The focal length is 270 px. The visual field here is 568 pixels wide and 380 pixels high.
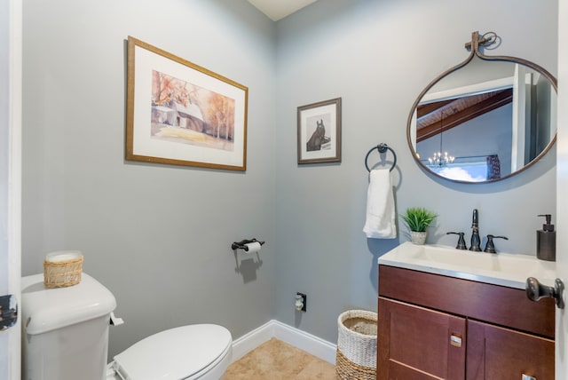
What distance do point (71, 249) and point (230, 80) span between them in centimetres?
131

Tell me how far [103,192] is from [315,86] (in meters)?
1.50

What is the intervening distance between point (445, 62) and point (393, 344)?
1480 mm

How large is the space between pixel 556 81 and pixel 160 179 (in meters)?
1.98

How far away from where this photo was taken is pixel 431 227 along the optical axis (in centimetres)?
154

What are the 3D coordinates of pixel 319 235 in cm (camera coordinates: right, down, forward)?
(25, 33, 197)

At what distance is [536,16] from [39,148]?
2.28 m

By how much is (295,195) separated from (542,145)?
141 cm

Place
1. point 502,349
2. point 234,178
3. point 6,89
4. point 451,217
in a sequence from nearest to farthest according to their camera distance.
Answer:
point 6,89 → point 502,349 → point 451,217 → point 234,178

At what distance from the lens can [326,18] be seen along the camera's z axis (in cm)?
193

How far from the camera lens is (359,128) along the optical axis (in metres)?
1.79

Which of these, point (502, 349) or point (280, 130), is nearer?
point (502, 349)

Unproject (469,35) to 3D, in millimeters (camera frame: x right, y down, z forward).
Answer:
(983, -819, 1431)

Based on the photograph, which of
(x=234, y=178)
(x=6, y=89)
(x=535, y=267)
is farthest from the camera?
(x=234, y=178)

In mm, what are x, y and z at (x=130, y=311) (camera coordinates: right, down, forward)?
(-778, 612, 1367)

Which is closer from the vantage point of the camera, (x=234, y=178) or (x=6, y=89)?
(x=6, y=89)

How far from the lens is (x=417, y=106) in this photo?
61.9 inches

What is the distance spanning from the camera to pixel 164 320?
1.50 metres

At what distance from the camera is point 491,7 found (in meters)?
1.38

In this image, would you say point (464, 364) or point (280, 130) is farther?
point (280, 130)

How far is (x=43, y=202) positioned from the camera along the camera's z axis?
111cm

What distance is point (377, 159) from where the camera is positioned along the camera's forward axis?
1.73m

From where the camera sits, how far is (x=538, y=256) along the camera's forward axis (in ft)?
4.02
